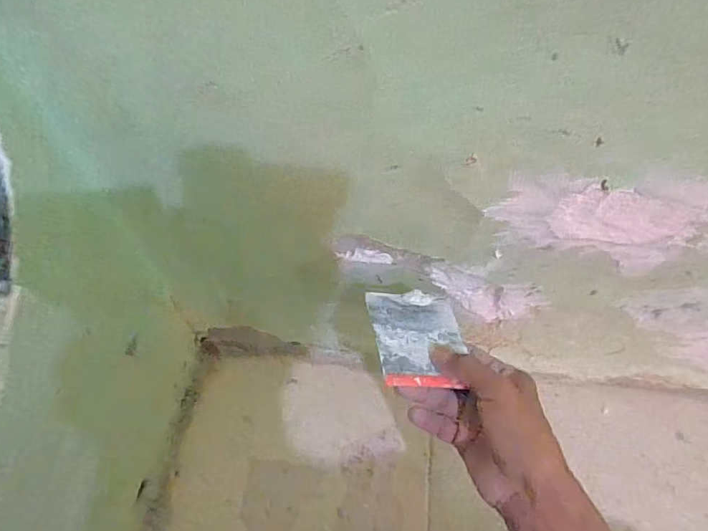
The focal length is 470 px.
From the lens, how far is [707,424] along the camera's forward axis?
1.967 ft

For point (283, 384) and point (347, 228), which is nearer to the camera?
point (347, 228)

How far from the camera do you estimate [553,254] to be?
1.328 feet

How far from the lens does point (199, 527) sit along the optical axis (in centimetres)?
55.5

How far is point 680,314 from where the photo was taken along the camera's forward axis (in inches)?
18.41

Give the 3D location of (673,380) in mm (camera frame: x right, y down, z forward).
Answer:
(431, 155, 626)

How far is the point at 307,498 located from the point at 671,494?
1.464ft

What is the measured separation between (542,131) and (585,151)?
0.101ft

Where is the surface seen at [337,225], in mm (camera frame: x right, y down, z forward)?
(-15, -35, 416)

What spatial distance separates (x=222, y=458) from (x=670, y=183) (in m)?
0.560

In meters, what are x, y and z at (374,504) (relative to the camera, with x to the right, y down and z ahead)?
(0.025, 0.289, 0.569)

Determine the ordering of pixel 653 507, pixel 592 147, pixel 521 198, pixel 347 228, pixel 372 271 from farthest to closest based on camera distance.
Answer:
pixel 653 507
pixel 372 271
pixel 347 228
pixel 521 198
pixel 592 147

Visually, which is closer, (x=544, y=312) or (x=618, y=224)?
(x=618, y=224)

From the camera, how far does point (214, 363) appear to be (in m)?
0.647

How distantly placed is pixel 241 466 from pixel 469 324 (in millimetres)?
333

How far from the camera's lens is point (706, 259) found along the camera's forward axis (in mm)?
383

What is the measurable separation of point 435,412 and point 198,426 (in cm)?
37.4

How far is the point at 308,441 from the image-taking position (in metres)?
0.608

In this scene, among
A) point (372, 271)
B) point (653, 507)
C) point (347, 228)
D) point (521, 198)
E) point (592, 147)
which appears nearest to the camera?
point (592, 147)

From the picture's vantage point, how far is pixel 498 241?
1.288 feet

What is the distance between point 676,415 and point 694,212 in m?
0.397

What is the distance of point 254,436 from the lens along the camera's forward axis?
61.2 centimetres

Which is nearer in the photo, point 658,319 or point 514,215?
point 514,215
